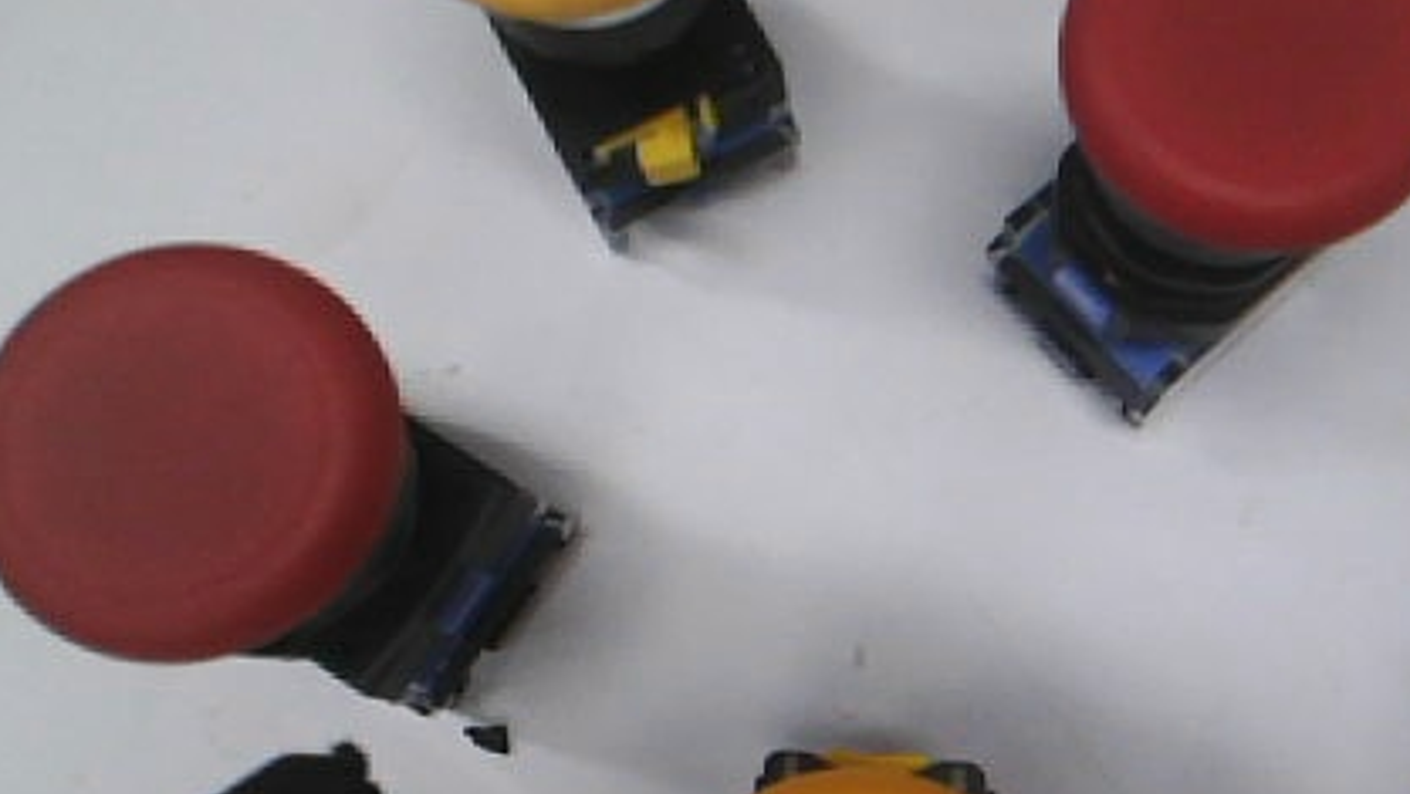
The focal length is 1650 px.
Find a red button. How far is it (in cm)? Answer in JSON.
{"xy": [187, 447], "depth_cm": 14.8}
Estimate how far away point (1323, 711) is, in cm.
21.9
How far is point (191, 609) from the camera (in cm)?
14.4
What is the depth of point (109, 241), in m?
0.230
